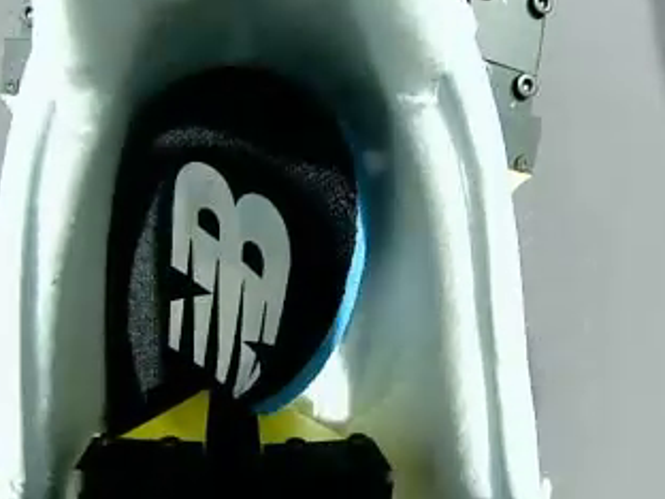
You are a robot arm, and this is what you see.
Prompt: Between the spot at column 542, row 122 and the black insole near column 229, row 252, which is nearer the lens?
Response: The black insole near column 229, row 252

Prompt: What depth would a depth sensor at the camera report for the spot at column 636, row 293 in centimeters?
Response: 16.9 cm

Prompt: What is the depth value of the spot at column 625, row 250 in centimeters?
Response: 16.8 cm

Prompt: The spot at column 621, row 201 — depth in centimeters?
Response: 16.8 cm

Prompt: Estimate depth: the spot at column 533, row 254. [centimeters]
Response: 15.8 cm

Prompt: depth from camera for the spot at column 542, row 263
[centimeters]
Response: 15.9 cm

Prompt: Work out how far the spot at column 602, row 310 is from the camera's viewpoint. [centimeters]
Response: 16.4 cm

